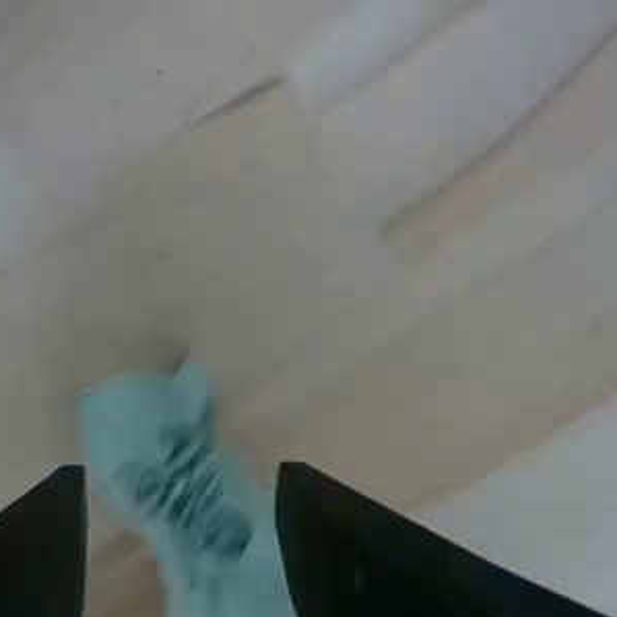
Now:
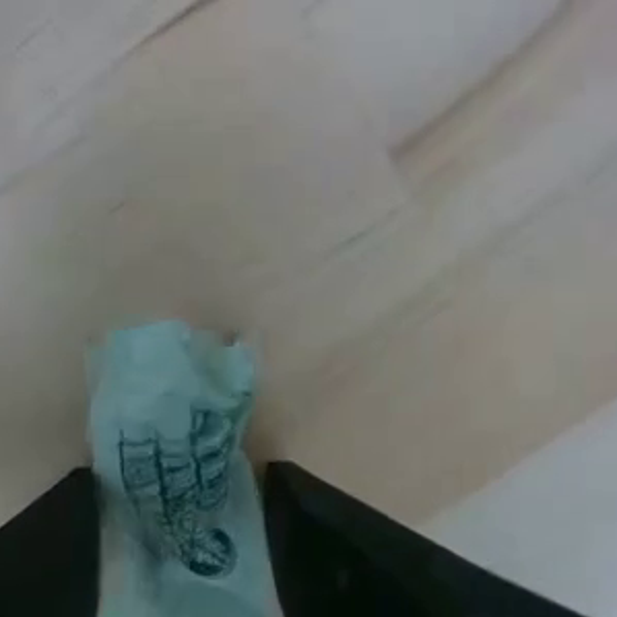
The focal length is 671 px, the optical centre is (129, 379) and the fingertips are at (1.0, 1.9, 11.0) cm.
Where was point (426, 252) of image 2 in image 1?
[407, 301]
